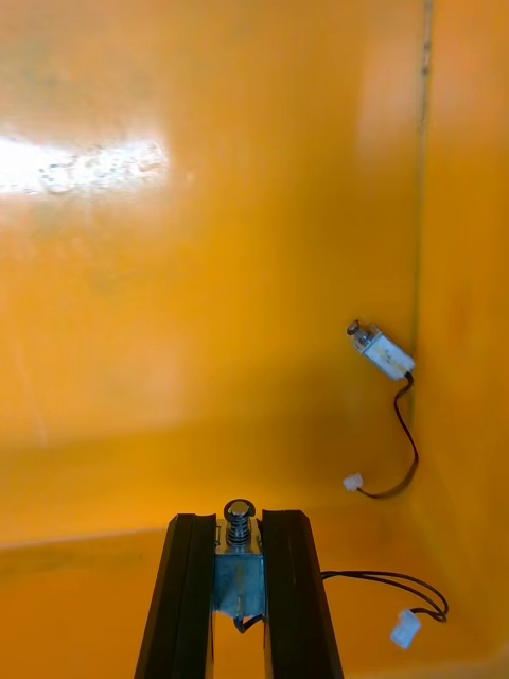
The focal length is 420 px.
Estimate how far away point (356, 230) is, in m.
0.15
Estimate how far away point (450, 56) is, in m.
0.12
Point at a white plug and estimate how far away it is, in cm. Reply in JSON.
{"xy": [405, 628], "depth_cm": 14.2}
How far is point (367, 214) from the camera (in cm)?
14.4
